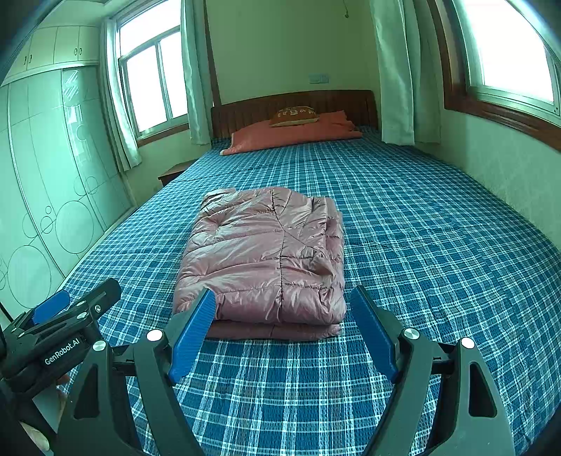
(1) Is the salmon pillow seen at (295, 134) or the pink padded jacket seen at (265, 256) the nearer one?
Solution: The pink padded jacket is closer.
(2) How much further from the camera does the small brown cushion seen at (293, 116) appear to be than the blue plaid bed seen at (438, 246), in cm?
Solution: by 106.0 centimeters
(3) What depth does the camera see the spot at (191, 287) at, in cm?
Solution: It's roughly 31.5 centimeters from the lens.
